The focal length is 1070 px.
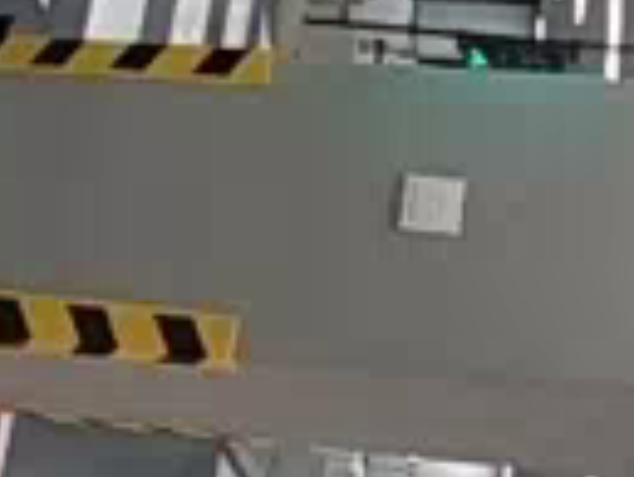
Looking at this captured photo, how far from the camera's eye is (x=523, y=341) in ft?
6.905

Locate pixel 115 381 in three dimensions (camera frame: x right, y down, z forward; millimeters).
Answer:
(-459, 324, 2381)

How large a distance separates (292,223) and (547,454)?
91.3 centimetres

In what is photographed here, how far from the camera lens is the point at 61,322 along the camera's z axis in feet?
7.237

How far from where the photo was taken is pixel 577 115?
2.304 metres

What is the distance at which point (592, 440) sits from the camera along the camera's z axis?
7.991 feet

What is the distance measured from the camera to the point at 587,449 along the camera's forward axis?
2536 millimetres

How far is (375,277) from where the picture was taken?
217.9 centimetres

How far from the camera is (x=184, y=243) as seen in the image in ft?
7.329

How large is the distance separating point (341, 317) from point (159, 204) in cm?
46.4

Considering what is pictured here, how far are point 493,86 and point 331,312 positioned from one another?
0.609 metres

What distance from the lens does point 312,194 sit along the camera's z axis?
226.5cm

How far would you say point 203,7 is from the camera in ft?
17.455

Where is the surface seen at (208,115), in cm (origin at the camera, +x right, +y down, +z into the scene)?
(-23.9, -26.1, 235.8)

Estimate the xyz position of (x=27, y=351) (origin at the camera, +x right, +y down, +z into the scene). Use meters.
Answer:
(-0.627, 0.244, 2.255)

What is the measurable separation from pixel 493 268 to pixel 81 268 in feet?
2.780
